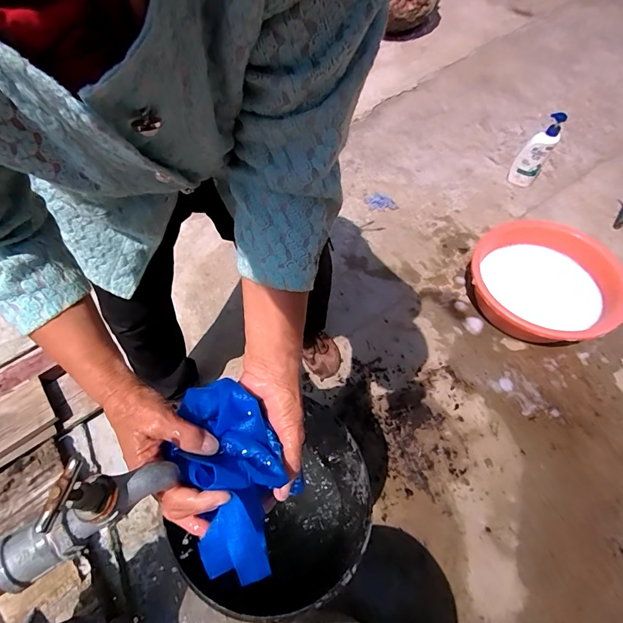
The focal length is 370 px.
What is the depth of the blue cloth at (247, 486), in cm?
32.7
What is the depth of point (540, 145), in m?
1.212
